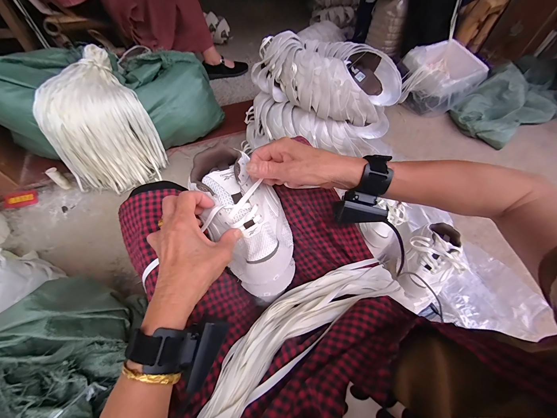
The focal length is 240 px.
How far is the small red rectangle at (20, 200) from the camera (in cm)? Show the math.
Endpoints: (3, 202), (37, 196)
Actual size ≈ 11.7 cm
Apparent size = sqrt((37 - 3)^2 + (202 - 196)^2) = 35 px
Distance from the camera = focal length * actual size / apparent size = 240 * 11.7 / 35 = 80.2 cm
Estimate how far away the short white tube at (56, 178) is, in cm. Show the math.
Endpoints: (48, 168), (69, 189)
Actual size ≈ 9.8 cm
Apparent size = sqrt((69 - 48)^2 + (189 - 168)^2) = 30 px
Distance from the camera = focal length * actual size / apparent size = 240 * 9.8 / 30 = 78.4 cm
